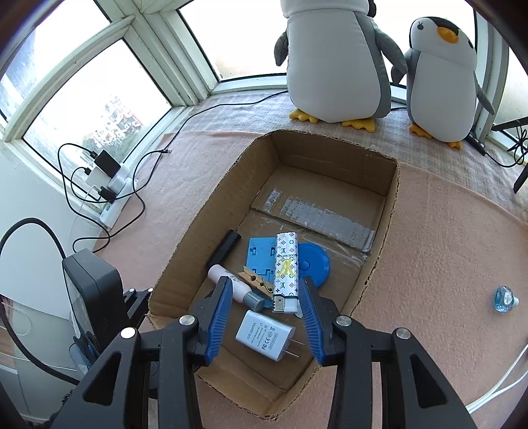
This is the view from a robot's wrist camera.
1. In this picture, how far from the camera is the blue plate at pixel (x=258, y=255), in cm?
Roughly 22.1 centimetres from the viewpoint.
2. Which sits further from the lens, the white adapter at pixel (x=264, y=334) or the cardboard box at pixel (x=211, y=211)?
The cardboard box, by depth.
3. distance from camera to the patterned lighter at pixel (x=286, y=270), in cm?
Approximately 18.5 centimetres.
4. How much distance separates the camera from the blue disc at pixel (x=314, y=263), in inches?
Somewhere near 7.6 inches.
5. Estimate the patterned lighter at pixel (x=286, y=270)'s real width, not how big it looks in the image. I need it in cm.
Somewhere near 2.3 centimetres.
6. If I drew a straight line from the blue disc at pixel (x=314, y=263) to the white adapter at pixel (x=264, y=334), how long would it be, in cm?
approx 8.3 centimetres
